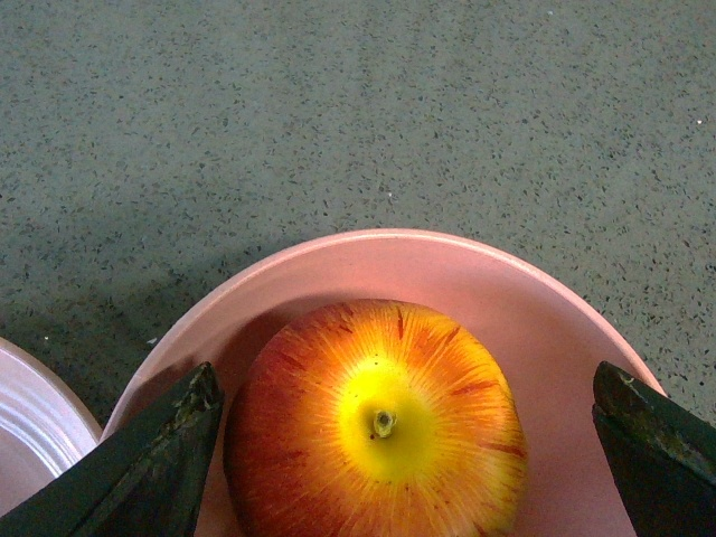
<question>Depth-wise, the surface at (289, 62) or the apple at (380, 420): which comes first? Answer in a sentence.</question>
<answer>The apple at (380, 420) is in front.</answer>
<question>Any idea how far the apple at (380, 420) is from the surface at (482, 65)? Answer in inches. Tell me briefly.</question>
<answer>roughly 8.8 inches</answer>
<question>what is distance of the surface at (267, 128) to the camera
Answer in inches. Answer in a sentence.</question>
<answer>The camera is 8.2 inches from the surface at (267, 128).</answer>
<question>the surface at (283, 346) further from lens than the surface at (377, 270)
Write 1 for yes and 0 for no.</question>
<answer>0</answer>
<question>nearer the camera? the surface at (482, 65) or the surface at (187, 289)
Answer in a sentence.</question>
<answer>The surface at (187, 289) is nearer.</answer>
